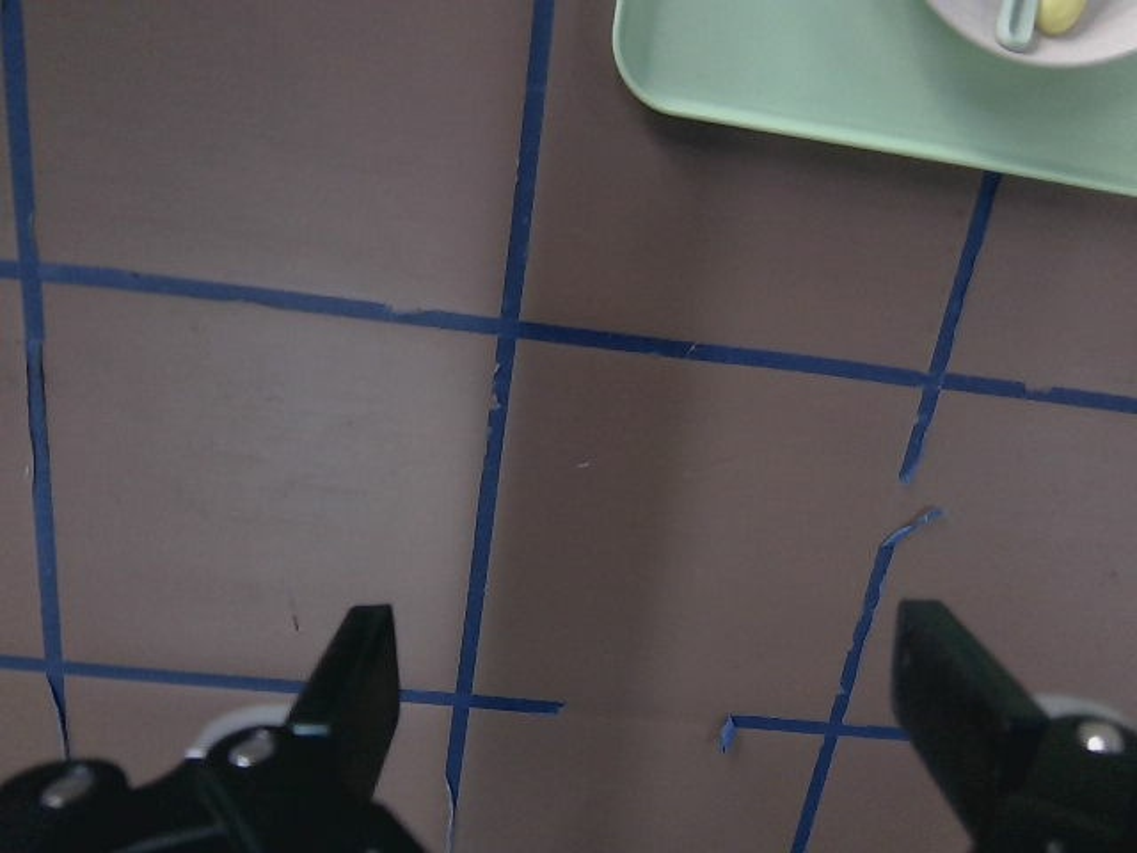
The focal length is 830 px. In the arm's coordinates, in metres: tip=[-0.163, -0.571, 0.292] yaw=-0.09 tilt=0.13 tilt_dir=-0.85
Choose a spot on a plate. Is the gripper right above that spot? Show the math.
Plate: pixel (1104, 36)
Going straight down, the gripper lands at: (563, 336)
Offset right in the image: about 0.263 m
Offset up in the image: about 0.139 m
Image right, in the arm's axes = (cos(yaw), sin(yaw)) = (cos(-0.09), sin(-0.09)) = (0.996, -0.090)
Image up, in the arm's axes = (-sin(yaw), cos(yaw)) = (0.090, 0.996)
Move = offset right * image right + offset up * image up = 0.263 * (0.996, -0.090) + 0.139 * (0.090, 0.996) = (0.274, 0.115) m
Target = tip + move = (-0.163, -0.571) + (0.274, 0.115) = (0.111, -0.456) m
Length of the move = sqrt(0.274^2 + 0.115^2) = 0.297 m
Lined up (within 0.02 m)? 0.297 >= 0.02, so no
